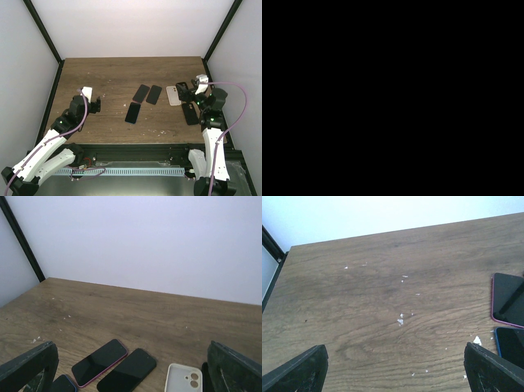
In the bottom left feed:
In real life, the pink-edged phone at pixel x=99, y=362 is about 0.147 meters long.
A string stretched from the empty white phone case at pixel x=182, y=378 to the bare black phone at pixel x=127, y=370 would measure 0.133 meters.
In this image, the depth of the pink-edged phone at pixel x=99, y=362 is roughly 0.423 meters.
